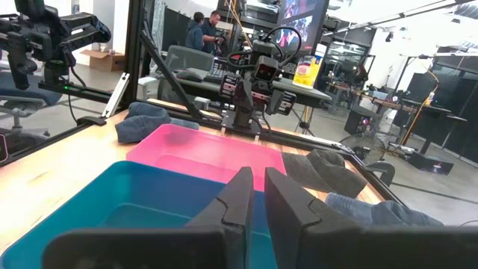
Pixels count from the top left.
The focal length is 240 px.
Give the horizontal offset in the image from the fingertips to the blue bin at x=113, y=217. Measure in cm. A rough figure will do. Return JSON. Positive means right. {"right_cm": -18}
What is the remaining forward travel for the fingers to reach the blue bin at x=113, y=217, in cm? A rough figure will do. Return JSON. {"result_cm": 18}
